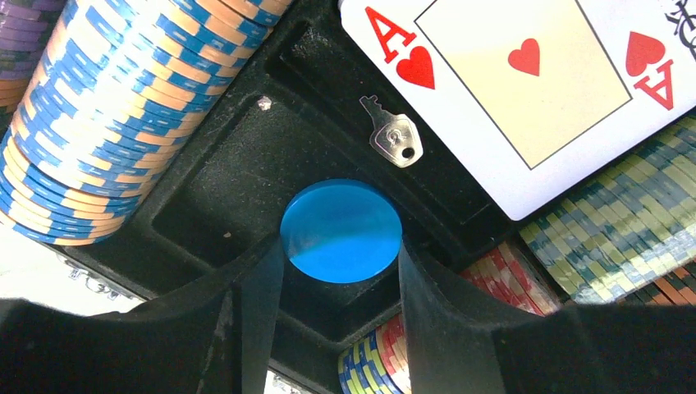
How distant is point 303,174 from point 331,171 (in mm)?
11

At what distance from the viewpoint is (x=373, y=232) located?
0.474 feet

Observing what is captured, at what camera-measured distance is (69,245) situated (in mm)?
112

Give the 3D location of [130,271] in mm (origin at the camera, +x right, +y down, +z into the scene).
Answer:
(-78, 26, 123)

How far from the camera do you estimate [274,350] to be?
0.471ft

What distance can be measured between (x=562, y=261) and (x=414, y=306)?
0.06 m

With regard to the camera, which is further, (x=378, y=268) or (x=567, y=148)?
(x=378, y=268)

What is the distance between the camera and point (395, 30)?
94 mm

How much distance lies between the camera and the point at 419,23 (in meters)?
0.09

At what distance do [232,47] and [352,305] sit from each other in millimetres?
124

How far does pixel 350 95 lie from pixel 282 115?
0.03 metres

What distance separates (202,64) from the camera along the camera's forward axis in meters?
0.09

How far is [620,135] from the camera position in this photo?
0.11 m

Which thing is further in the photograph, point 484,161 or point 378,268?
point 378,268

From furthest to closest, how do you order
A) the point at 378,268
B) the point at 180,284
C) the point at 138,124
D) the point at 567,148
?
the point at 378,268 → the point at 180,284 → the point at 567,148 → the point at 138,124

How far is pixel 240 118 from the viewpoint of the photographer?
0.12 meters

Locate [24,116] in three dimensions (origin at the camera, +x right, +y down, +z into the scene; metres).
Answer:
(-0.085, -0.020, 0.091)
